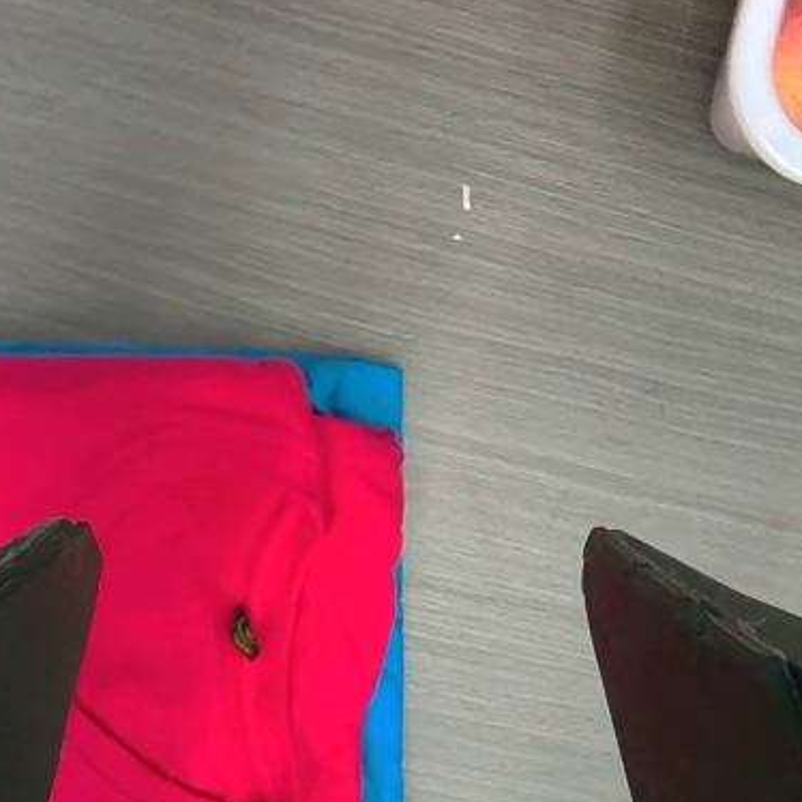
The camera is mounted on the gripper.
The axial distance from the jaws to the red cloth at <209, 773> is 38 mm.
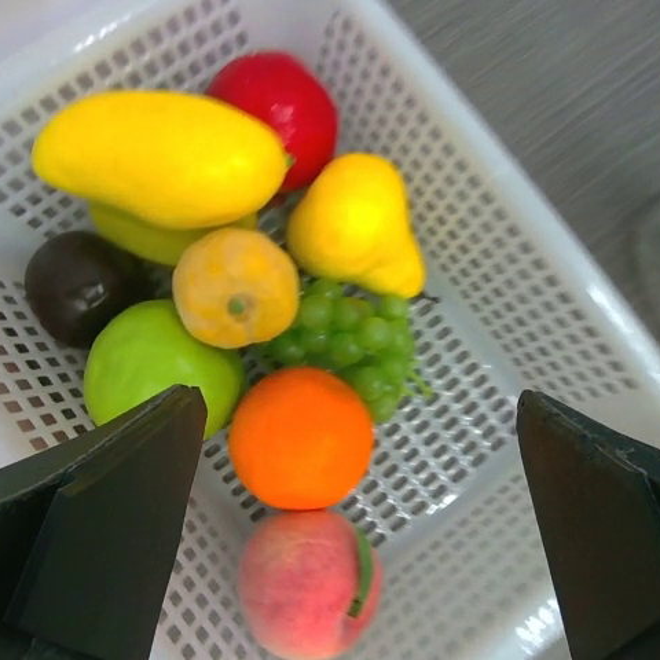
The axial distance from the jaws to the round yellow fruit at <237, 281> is 93 mm.
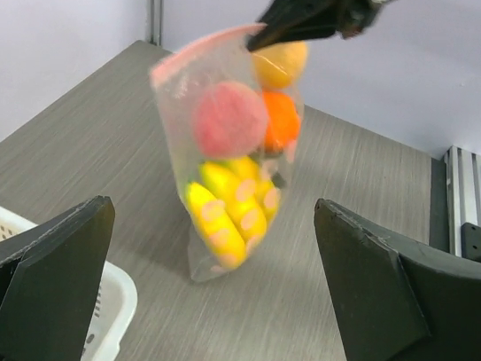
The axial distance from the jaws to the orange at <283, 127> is 186 mm.
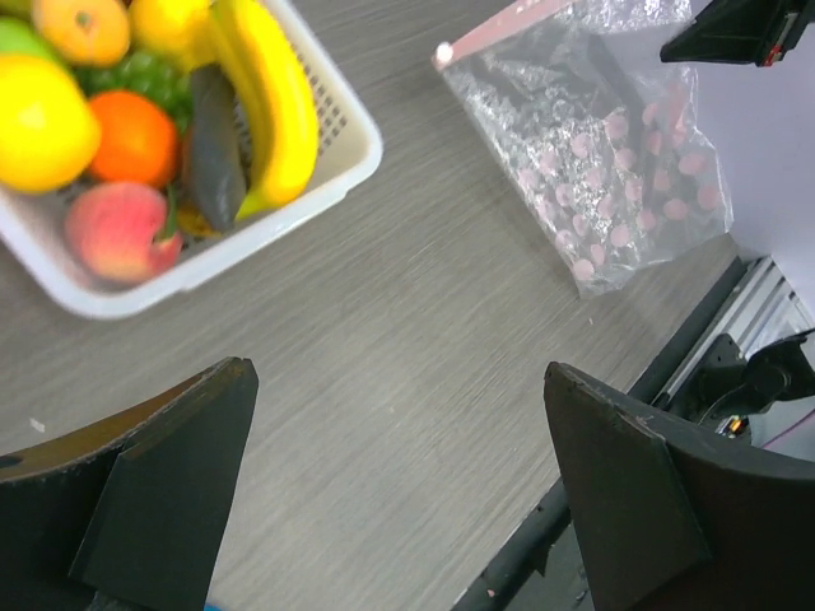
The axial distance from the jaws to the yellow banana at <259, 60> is 287 mm.
